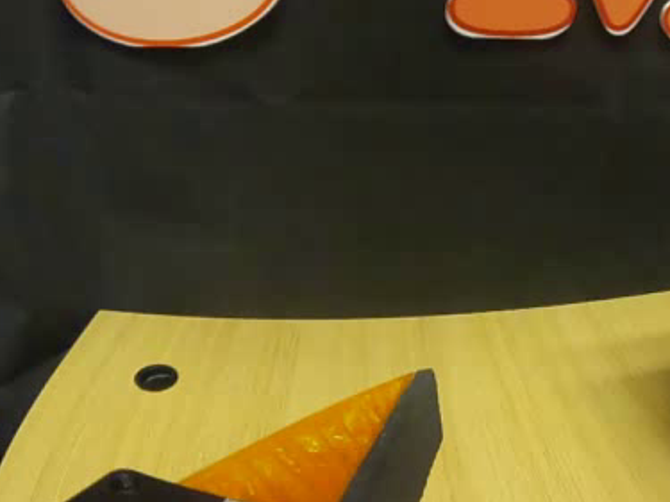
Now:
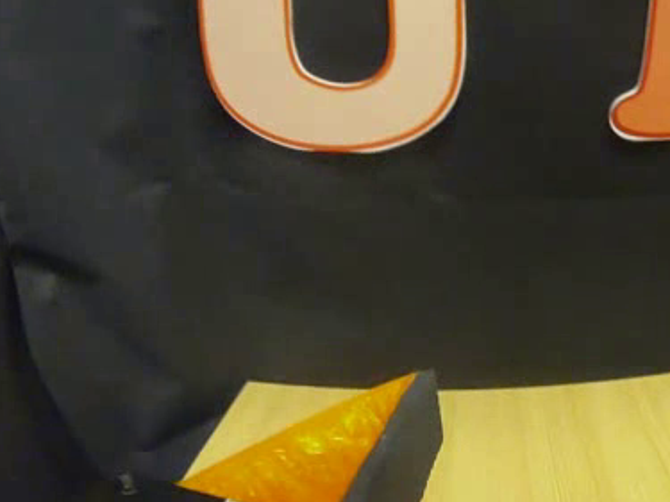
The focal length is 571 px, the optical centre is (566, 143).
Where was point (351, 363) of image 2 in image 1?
[194, 288]
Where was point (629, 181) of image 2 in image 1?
[473, 86]
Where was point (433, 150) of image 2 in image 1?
[266, 48]
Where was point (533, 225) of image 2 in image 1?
[365, 132]
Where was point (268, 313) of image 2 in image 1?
[110, 230]
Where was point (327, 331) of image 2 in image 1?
[166, 249]
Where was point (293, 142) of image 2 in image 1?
[126, 37]
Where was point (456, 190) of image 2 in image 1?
[285, 91]
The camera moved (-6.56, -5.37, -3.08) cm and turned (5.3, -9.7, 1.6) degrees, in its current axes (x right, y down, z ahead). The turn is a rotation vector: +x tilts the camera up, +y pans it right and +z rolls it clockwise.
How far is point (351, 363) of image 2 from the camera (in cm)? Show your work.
In image 1: (194, 288)
Lens distortion: too large to triangulate
Estimated depth ~ 59.7 cm
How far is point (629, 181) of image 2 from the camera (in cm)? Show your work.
In image 1: (473, 86)
Lens distortion: too large to triangulate
Estimated depth ~ 56.6 cm
